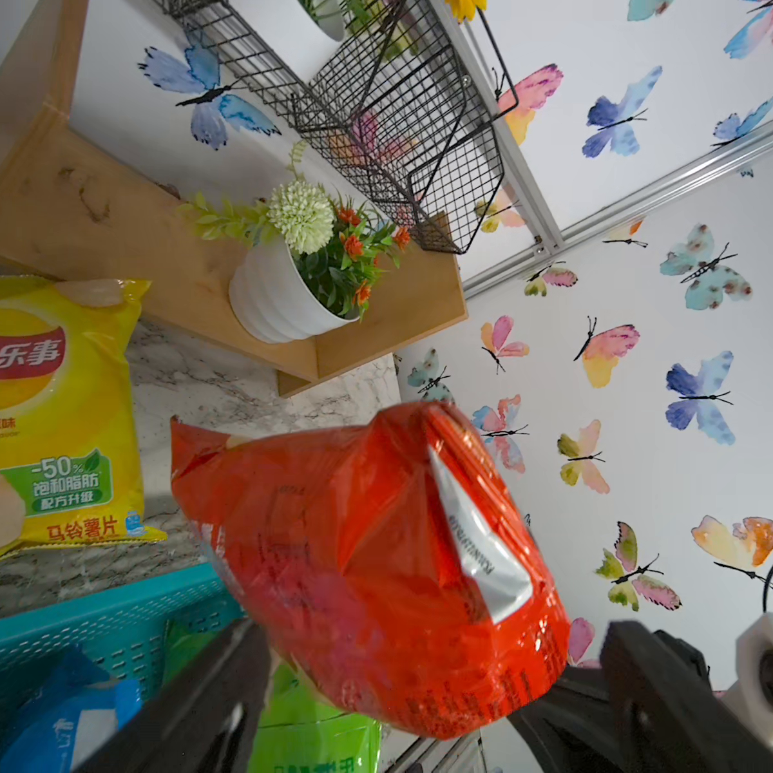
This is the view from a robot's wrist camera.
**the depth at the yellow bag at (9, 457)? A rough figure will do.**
28cm

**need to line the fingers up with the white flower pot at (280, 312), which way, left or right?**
Left

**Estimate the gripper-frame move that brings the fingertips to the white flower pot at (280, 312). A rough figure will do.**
Left 16cm, down 5cm and forward 39cm

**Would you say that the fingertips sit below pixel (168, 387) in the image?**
Yes

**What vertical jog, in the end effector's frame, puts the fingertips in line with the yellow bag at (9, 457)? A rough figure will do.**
Down 7cm

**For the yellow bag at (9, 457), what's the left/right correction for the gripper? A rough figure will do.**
Left 27cm

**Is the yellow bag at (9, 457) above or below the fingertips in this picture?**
Above

